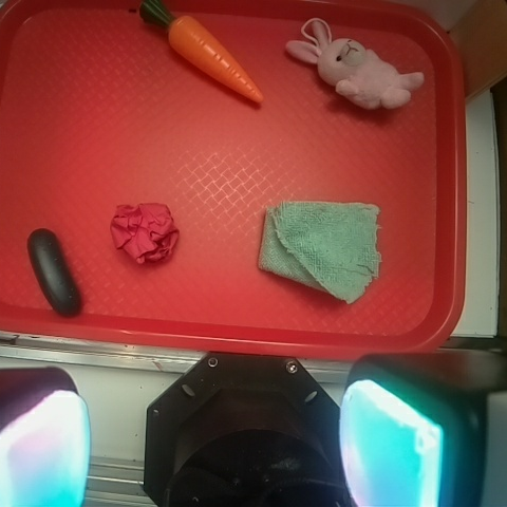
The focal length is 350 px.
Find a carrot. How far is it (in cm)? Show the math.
Position in the image: (208, 48)
Edge pixels: (189, 63), (214, 38)
Apparent span = √((214 - 189)² + (63 - 38)²) = 35 px
Actual span ≈ 2.8 cm
Depth = focal length · actual span / apparent span = 350 · 2.8 / 35 = 28.0 cm
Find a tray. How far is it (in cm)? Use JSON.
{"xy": [0, 157], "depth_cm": 29.8}
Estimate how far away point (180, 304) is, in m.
0.289
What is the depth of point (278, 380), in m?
0.269
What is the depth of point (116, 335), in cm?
28.0
